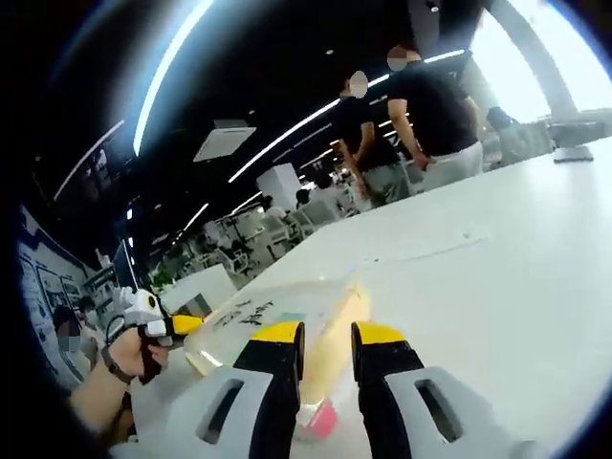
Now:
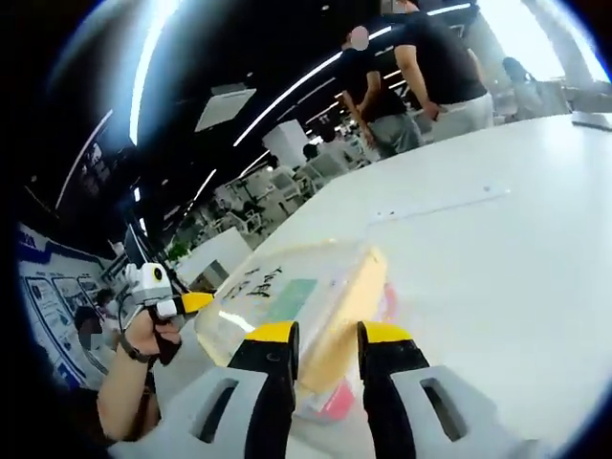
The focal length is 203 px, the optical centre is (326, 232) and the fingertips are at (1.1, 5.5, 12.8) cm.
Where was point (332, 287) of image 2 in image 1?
[320, 318]
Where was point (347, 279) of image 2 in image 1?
[334, 312]
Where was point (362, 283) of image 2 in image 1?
[348, 315]
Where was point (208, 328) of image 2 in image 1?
[199, 349]
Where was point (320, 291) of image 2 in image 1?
[309, 322]
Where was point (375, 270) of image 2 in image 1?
[359, 304]
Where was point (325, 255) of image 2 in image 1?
[315, 292]
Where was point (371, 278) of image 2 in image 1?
[355, 312]
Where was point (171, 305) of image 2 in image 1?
[161, 325]
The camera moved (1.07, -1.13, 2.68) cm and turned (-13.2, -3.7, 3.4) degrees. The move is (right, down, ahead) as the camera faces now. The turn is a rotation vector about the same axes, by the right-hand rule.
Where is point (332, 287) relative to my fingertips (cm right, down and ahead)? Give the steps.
In image 1: (320, 318)
Lens distortion: too large to triangulate
Depth by eye ≈ 14.8 cm
Right of the camera = (x − centre x) × depth ÷ focal length = (332 − 326) × 14.8 ÷ 203 = 0.4 cm
Down from the camera = (y − centre y) × depth ÷ focal length = (287 − 232) × 14.8 ÷ 203 = 4.0 cm
Offset = (right, down, depth) − fingertips = (0.4, 4.0, 14.8) − (1.1, 5.5, 12.8) = (-0.7, -1.5, 2.0) cm
Would closing now pinch that exact spot? no
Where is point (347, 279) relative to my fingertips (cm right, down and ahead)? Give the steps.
In image 1: (334, 312)
Lens distortion: too large to triangulate
Depth by eye ≈ 14.8 cm
Right of the camera = (x − centre x) × depth ÷ focal length = (347 − 326) × 14.8 ÷ 203 = 1.5 cm
Down from the camera = (y − centre y) × depth ÷ focal length = (279 − 232) × 14.8 ÷ 203 = 3.4 cm
Offset = (right, down, depth) − fingertips = (1.5, 3.4, 14.8) − (1.1, 5.5, 12.8) = (0.4, -2.1, 2.0) cm
Would closing now pinch that exact spot? no
